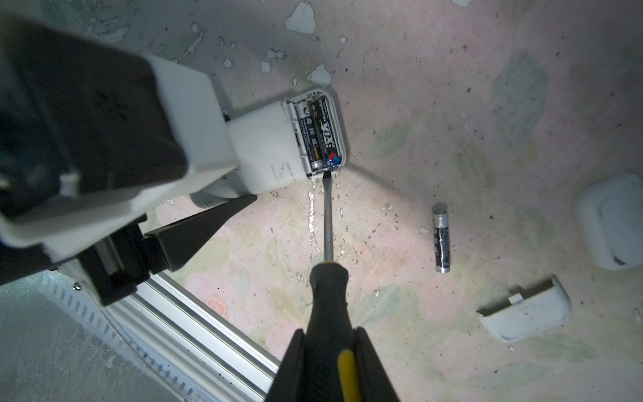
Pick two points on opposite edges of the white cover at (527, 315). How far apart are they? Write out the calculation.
Real size ≈ 3.2 cm
Opposite edges: (517, 293), (536, 334)
Size in pixels = √((536 - 517)² + (334 - 293)²) = 45 px
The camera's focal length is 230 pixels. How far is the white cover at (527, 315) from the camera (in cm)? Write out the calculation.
Depth = focal length · real size / size in pixels = 230 · 3.2 / 45 = 16.4 cm
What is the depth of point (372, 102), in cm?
15.7
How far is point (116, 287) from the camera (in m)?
0.106
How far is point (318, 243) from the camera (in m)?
0.191
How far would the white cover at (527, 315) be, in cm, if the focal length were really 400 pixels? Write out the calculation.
Depth = focal length · real size / size in pixels = 400 · 3.2 / 45 = 28.4 cm
